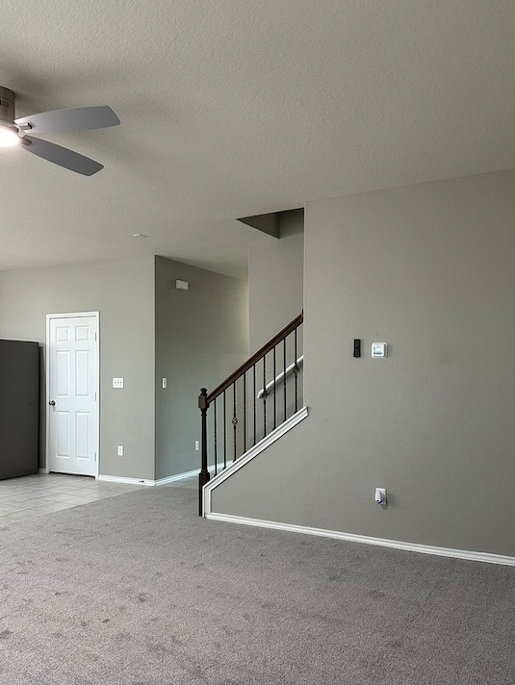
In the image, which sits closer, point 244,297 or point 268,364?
point 268,364

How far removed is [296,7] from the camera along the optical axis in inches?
87.2

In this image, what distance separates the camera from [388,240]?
4.29 metres

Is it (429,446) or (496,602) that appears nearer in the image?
(496,602)

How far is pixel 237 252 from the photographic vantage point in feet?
21.4

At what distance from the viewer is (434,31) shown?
7.74 ft

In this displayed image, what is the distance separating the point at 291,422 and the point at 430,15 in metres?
3.00

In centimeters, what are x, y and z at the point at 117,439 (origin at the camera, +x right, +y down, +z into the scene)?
(-166, 116, 678)

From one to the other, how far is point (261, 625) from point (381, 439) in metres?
1.81

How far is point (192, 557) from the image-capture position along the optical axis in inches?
153

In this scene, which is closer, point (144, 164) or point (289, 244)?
point (144, 164)

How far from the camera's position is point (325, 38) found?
7.90 feet

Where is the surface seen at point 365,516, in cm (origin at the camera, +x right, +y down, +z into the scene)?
(81, 131, 424)

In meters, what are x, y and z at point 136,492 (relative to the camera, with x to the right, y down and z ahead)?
(-1.31, 1.62, 6.13)

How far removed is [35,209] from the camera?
4.79 meters

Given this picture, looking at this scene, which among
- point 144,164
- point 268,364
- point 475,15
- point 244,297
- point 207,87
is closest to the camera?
point 475,15

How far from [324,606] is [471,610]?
78cm

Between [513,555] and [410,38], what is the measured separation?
3.15 meters

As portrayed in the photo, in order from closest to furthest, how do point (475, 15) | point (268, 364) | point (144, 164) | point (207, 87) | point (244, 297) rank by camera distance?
point (475, 15)
point (207, 87)
point (144, 164)
point (268, 364)
point (244, 297)

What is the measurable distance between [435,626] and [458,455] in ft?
4.62

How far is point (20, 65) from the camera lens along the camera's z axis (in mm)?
2615

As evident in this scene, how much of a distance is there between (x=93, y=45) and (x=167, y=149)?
3.67 ft

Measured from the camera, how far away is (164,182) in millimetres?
4175
